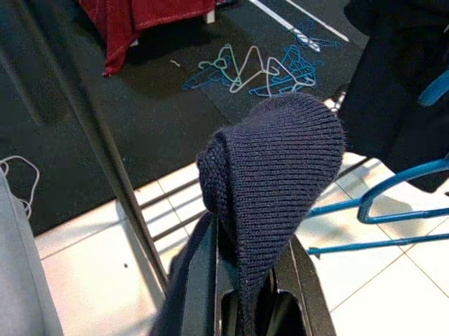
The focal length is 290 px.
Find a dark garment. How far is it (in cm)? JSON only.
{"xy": [267, 166], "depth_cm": 7.4}
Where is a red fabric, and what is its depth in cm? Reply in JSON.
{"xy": [121, 20], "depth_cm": 122.0}
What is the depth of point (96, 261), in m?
0.844
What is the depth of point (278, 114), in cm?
8.9
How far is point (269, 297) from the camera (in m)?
0.069
